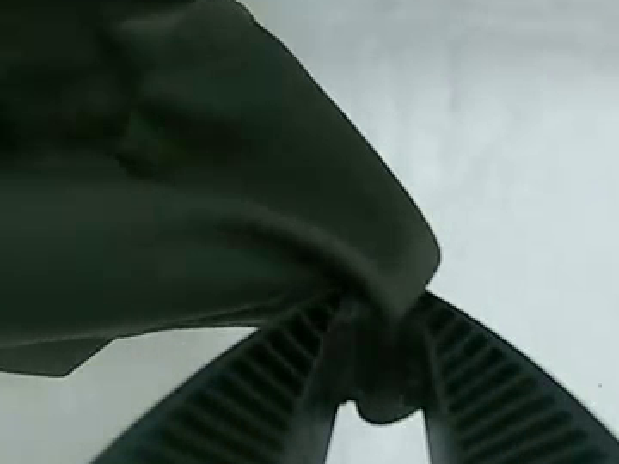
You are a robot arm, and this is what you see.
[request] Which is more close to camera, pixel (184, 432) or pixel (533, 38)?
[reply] pixel (184, 432)
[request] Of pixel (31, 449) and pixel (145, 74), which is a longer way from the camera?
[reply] pixel (31, 449)
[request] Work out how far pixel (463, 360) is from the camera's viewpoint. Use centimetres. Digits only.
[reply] 11.1
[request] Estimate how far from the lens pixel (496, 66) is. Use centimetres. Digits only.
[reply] 17.4
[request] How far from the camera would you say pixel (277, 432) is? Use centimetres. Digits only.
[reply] 9.9
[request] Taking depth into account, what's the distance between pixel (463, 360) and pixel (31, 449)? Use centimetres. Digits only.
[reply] 12.9
